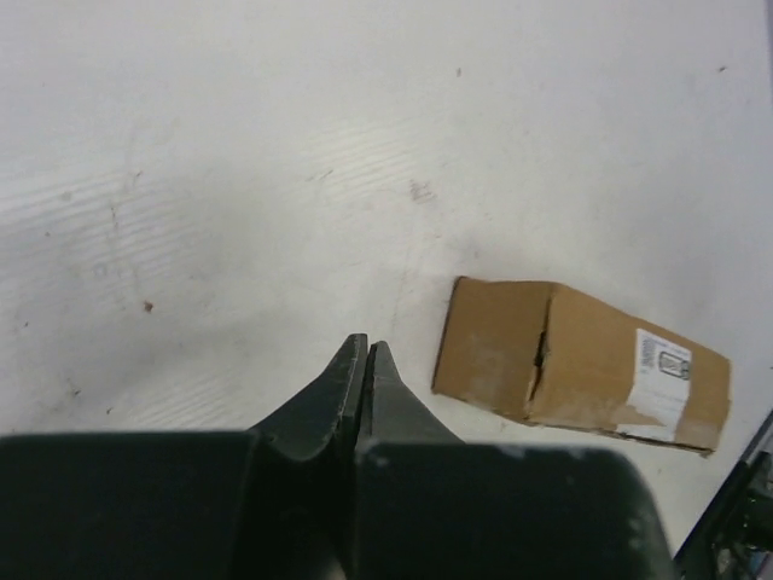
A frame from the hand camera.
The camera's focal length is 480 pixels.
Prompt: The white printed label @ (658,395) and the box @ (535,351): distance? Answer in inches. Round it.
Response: approx 5 in

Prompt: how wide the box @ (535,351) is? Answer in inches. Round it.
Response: About 3 in.

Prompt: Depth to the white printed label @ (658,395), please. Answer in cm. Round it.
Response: Around 28 cm.

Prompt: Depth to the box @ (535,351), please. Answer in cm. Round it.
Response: It's about 23 cm away.

